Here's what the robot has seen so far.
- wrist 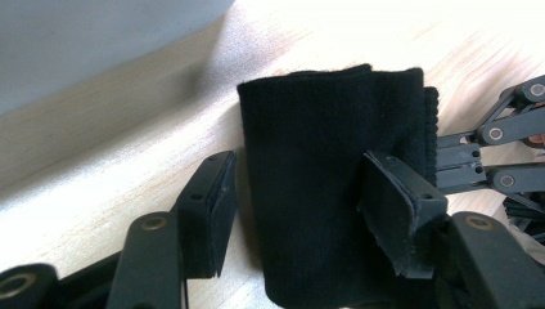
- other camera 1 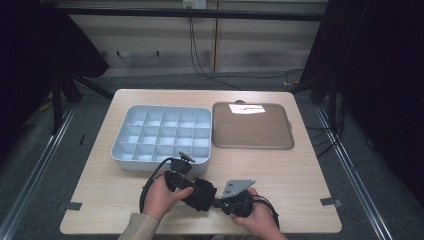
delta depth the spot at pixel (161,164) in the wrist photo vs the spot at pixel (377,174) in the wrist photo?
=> 2.3 cm
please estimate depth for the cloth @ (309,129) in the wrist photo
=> 8.6 cm
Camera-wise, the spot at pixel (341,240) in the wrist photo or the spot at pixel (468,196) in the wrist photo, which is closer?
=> The spot at pixel (341,240) in the wrist photo
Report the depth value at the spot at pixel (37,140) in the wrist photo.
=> 9.1 cm
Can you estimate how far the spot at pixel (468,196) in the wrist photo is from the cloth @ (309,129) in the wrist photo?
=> 15.1 cm
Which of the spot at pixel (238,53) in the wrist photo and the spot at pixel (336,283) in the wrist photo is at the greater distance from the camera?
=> The spot at pixel (238,53) in the wrist photo
